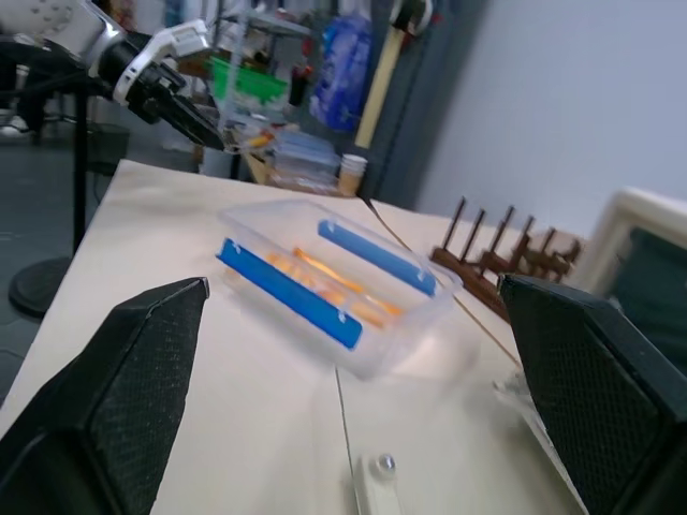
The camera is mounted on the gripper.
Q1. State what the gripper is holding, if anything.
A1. nothing

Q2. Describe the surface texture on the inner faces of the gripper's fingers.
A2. a fine grid-like mesh

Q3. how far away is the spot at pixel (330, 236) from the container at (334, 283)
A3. About 10.2 centimetres.

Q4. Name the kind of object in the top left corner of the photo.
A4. a robot arm

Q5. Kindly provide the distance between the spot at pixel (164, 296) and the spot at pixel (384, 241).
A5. About 34.5 centimetres.

